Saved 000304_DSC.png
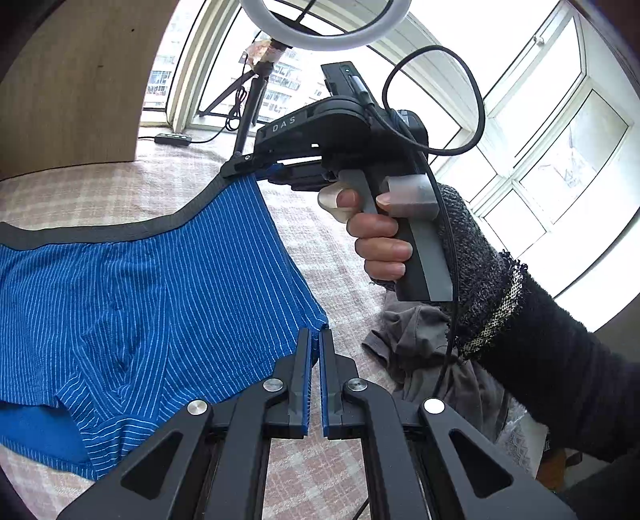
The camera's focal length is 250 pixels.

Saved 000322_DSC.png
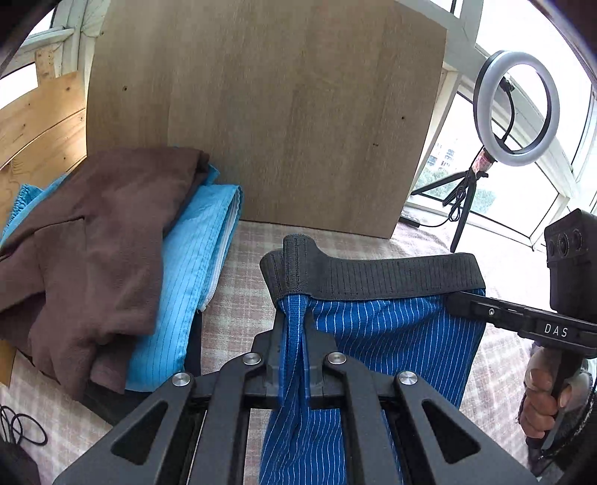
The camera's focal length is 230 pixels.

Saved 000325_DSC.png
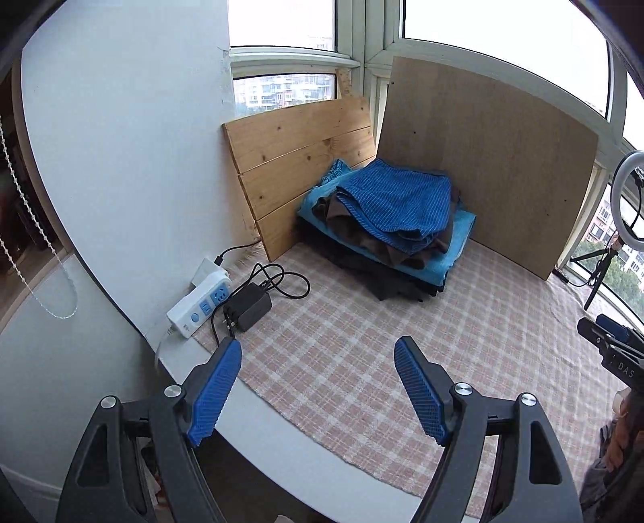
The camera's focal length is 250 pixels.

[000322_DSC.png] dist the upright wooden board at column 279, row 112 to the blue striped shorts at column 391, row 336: 0.283 metres
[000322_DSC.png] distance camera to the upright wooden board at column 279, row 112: 0.261 metres
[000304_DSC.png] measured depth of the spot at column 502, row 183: 1.114 metres
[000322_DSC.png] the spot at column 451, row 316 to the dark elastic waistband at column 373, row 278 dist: 0.072 metres
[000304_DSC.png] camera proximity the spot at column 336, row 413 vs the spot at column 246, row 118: the spot at column 336, row 413
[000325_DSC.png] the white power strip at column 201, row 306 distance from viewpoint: 0.347 metres
